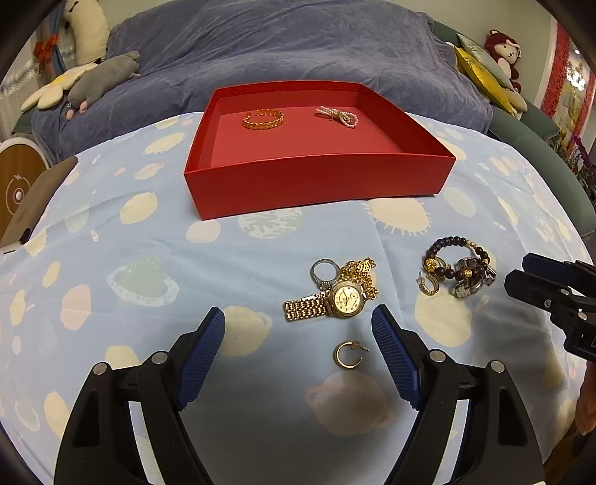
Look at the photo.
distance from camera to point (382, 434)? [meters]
about 0.094 meters
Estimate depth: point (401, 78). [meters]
about 0.652 meters
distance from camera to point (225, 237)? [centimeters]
about 17.1 centimeters
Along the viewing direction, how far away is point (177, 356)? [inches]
about 2.9 inches
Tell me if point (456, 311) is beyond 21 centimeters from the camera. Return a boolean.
false
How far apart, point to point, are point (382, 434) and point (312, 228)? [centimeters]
about 15.3 centimeters
